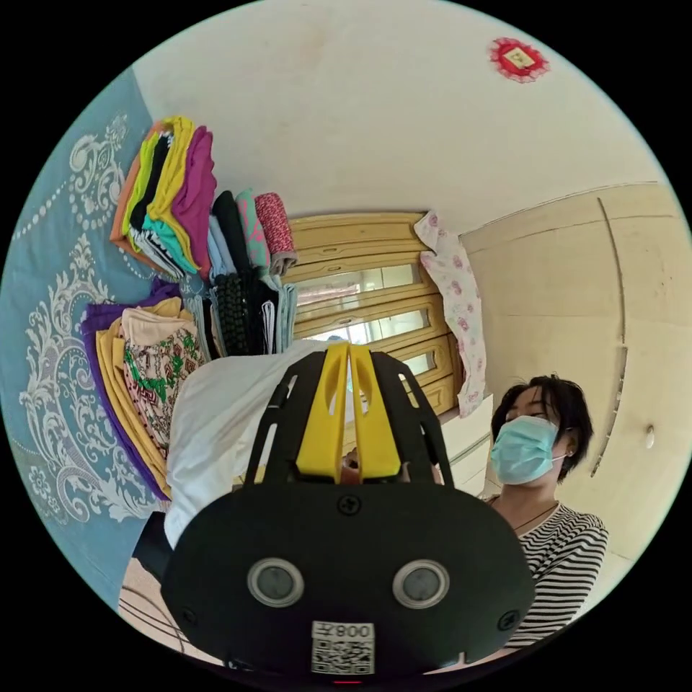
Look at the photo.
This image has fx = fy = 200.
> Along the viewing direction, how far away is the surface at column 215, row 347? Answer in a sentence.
I'd estimate 0.69 metres.
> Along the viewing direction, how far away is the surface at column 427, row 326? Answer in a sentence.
I'd estimate 1.64 metres.
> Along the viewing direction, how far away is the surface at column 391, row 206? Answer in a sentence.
I'd estimate 1.26 metres.
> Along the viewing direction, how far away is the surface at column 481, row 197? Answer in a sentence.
I'd estimate 1.15 metres.
